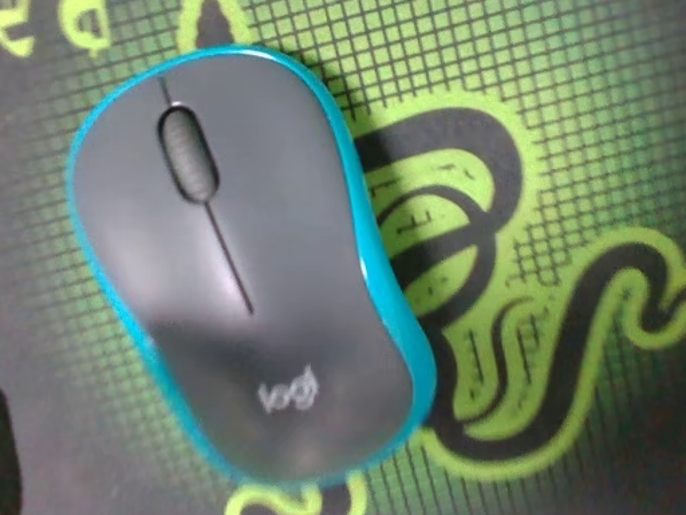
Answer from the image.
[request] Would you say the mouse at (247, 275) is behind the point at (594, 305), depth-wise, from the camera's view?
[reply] No
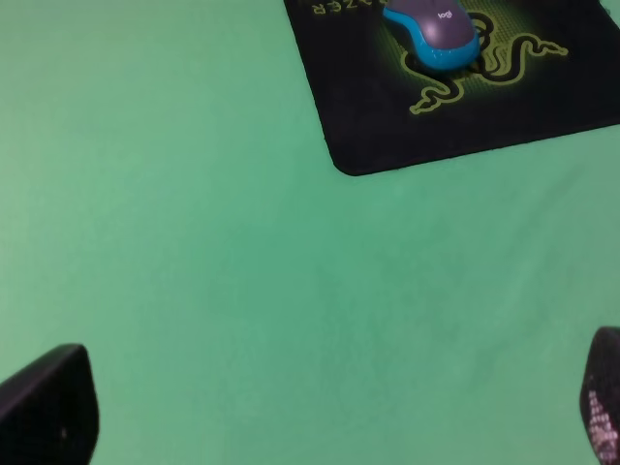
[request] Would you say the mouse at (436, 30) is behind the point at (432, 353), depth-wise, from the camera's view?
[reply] Yes
